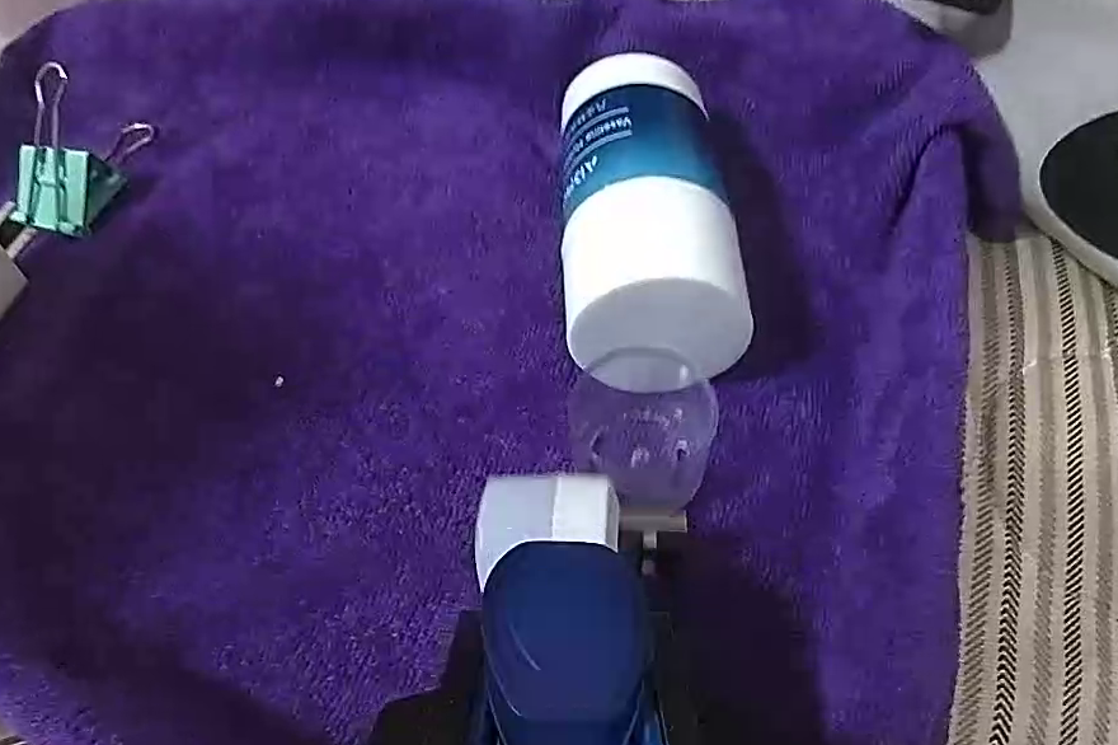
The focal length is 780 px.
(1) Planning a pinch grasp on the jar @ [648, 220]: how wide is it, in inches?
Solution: 1.3 inches.
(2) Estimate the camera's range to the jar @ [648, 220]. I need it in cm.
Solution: 14.1 centimeters.
